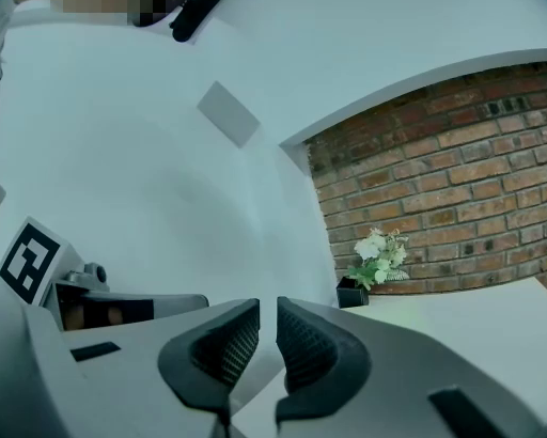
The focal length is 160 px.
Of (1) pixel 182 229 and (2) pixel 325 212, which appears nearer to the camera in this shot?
(1) pixel 182 229

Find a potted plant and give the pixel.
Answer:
(378,259)

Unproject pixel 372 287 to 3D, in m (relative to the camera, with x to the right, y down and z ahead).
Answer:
(0.409, 0.284, 0.584)

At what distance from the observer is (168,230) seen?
0.410m

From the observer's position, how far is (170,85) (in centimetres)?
46.1

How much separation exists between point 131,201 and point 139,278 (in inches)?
8.19

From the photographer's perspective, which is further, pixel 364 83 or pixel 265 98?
pixel 265 98

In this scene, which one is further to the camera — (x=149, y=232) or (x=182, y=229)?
(x=182, y=229)

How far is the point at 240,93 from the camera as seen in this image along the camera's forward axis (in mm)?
530

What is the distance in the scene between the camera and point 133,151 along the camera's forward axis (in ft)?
1.195

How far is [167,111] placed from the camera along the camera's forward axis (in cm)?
44.7

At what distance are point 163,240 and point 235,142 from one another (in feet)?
1.539

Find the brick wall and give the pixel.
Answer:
(456, 167)

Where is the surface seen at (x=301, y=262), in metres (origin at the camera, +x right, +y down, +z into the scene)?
(0.102, 0.155, 0.564)

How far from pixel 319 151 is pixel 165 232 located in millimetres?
654

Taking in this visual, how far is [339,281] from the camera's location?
0.684 metres

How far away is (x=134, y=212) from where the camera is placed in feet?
1.155

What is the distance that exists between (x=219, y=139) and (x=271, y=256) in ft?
1.678

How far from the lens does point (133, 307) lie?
0.087 m
